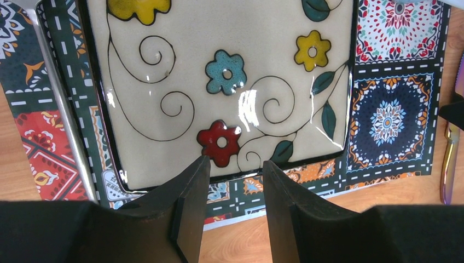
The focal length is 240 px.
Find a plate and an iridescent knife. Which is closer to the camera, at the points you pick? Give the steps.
Plate: pixel (222, 76), depth: about 19.3 cm
Iridescent knife: pixel (453, 131), depth: about 29.9 cm
Depths: 19.3 < 29.9
Closer to the camera: plate
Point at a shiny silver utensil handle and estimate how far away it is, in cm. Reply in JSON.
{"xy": [70, 125], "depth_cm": 17.6}
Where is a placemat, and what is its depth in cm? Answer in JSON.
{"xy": [400, 36], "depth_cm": 24.1}
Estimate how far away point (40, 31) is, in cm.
15.8
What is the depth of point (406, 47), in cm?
24.6
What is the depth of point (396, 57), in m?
0.246
